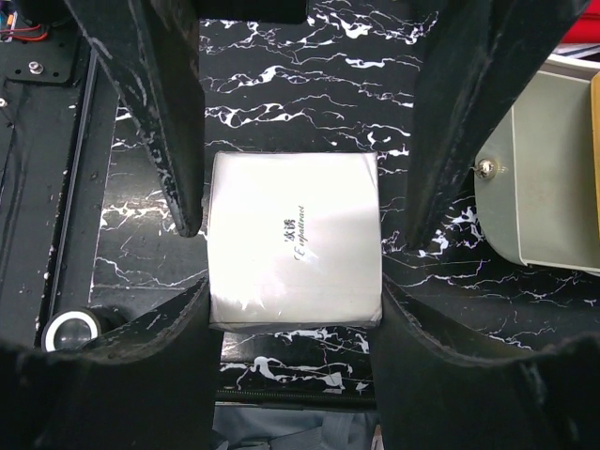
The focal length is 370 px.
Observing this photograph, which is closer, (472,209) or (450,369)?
(450,369)

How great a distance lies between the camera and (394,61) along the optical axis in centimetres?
49.0

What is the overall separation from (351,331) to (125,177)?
0.993 ft

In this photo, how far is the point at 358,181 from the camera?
0.396ft

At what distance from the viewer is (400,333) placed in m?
0.092

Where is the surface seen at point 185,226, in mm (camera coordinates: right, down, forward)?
(-37, 1, 119)

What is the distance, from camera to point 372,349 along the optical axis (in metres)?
0.129

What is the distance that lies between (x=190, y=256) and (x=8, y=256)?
182mm

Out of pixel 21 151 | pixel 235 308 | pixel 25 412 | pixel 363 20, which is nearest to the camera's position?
pixel 25 412

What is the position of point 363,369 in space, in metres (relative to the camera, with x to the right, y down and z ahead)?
(0.068, 0.153, 0.386)

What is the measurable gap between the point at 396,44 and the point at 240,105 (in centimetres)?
23.2

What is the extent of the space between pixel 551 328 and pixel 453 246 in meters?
0.148

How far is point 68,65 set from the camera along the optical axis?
0.429m

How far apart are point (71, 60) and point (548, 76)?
54.1cm

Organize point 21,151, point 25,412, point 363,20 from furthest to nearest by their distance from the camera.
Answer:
point 363,20 → point 21,151 → point 25,412

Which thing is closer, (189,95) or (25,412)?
(25,412)

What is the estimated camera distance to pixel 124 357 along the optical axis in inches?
2.39

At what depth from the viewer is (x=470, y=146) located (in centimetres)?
9.6

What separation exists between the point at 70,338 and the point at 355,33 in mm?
485

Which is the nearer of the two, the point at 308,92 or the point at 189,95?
the point at 189,95

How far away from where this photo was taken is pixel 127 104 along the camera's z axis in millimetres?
93

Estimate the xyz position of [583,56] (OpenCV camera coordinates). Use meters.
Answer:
(0.353, -0.209, 0.452)

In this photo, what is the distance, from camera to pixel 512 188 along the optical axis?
0.360 meters
